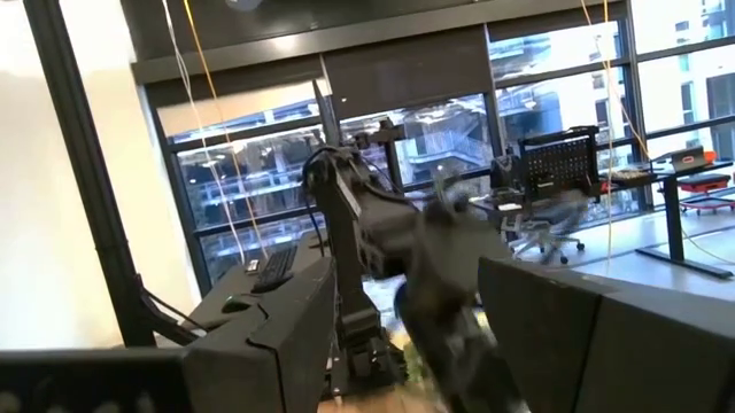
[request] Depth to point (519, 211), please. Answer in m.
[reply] 2.451 m, roughly.
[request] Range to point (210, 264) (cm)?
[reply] Estimated at 366.3 cm.
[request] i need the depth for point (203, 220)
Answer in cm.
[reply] Roughly 363.1 cm.
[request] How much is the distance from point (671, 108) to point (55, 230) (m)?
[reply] Looks like 5.874 m.
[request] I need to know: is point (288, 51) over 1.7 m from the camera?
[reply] yep
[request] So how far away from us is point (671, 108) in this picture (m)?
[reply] Looks like 3.933 m.
